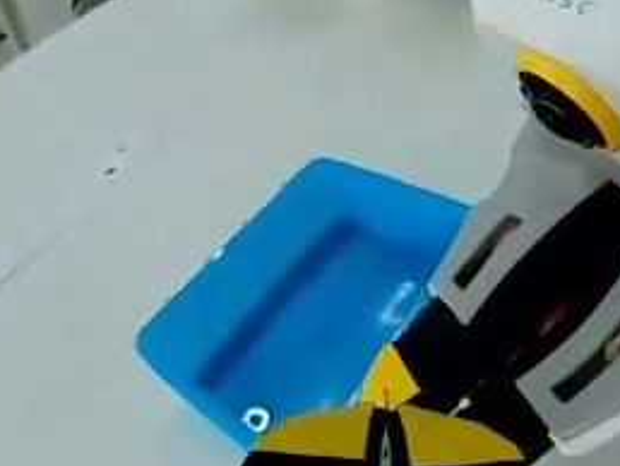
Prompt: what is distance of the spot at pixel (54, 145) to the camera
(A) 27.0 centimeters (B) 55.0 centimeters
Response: (B) 55.0 centimeters

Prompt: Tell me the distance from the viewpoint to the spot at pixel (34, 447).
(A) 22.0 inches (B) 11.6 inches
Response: (B) 11.6 inches

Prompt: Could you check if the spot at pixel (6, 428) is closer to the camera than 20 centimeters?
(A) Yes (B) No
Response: (B) No

